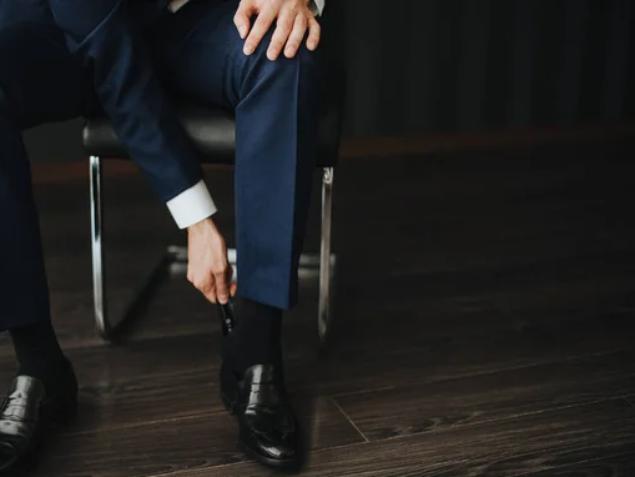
What is the longest measurement of the black leather chair seat? (Unit: meters) No need to be exact. 0.4 m.
Before the grasp: does the chair fit within a 0.65 m grip aperture? (yes/no) Yes.
Could you tell me whether the black sock at pixel (255, 336) would fit into a gap 0.04 m wide? (yes/no) No.
Can the hand, opened 0.11 m, get around the white shirt cuff at pixel (191, 205)? (yes/no) Yes.
what depth is the black leather chair seat at
(Unit: meters) No need to be exact. 2.6 m.
